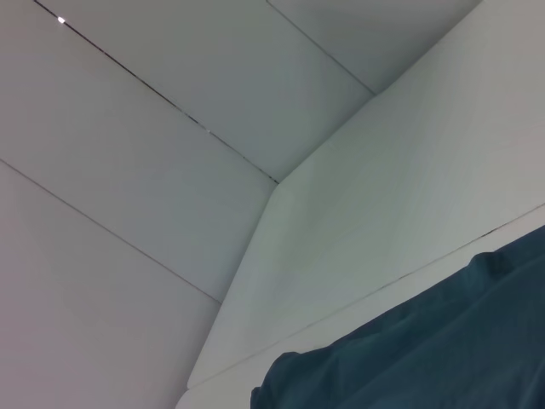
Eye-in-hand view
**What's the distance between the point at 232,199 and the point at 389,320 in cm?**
My estimate is 81.5 centimetres.

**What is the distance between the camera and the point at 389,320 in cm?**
It's 53.8 centimetres away.

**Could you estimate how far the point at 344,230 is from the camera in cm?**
About 80.4 centimetres.

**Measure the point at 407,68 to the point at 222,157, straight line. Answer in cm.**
~51.9 centimetres

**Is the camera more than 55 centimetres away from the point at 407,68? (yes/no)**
Yes

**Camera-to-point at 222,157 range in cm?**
Around 134.7 centimetres.

